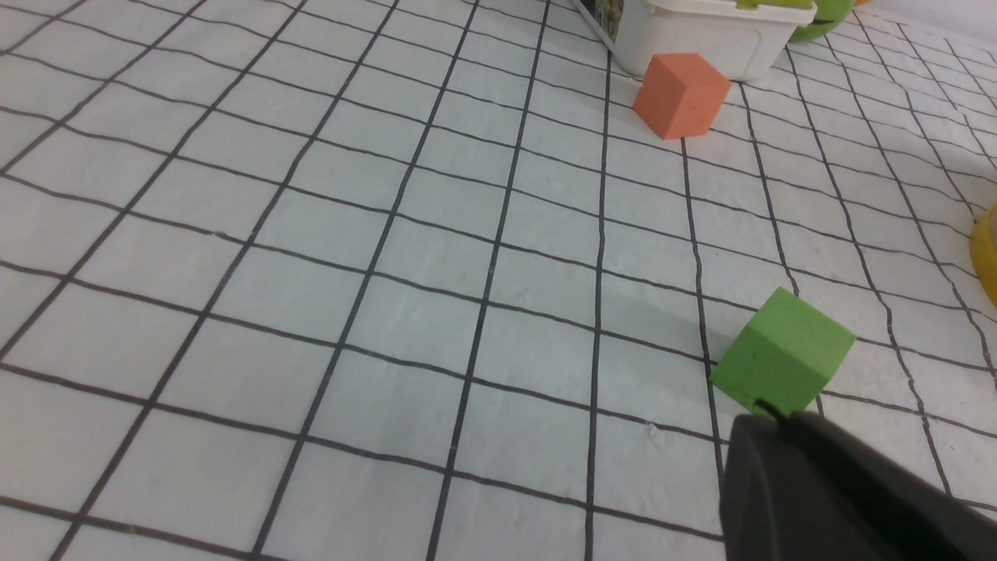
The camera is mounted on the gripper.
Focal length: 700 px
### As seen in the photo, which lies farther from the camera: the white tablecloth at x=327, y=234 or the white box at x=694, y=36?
The white box

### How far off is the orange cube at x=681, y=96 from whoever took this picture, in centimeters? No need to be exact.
38 cm

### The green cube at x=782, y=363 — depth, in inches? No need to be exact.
10 in

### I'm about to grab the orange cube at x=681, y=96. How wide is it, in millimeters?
46 mm

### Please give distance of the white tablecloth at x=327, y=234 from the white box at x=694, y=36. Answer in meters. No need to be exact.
0.27 m

